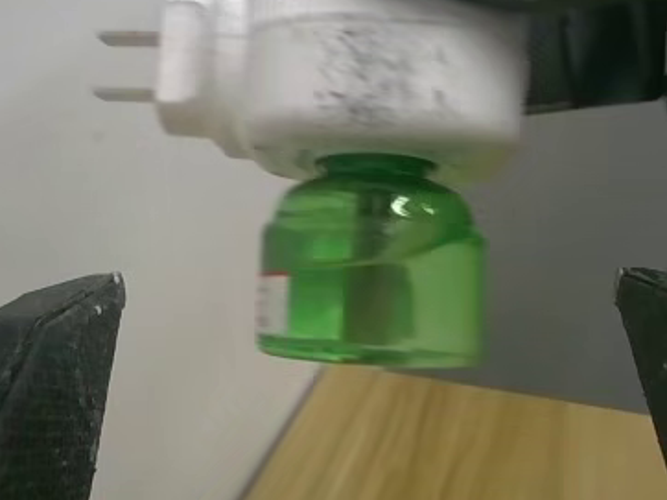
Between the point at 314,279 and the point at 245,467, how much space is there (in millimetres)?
351

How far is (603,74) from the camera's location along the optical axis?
148 mm

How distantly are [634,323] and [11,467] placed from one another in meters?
0.079

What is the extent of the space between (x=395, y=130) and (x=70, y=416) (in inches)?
2.27

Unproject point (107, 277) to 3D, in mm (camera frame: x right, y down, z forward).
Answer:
(-31, 4, 99)

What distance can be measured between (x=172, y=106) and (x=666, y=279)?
7.7 centimetres

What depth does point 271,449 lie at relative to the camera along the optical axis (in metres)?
0.475

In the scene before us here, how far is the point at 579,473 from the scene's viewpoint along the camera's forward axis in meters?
0.465

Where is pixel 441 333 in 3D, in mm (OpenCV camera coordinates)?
(17, 13, 115)

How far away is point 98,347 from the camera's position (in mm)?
91

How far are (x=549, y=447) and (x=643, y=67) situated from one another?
39.0 cm

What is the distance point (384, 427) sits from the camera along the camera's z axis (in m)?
0.507

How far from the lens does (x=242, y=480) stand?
437 mm

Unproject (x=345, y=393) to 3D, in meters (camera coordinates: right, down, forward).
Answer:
(0.008, 0.108, 0.544)

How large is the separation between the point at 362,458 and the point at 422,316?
38.4 centimetres

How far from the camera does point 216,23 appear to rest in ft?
0.375

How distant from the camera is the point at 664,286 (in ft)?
0.305

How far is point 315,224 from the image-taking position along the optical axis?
0.377ft
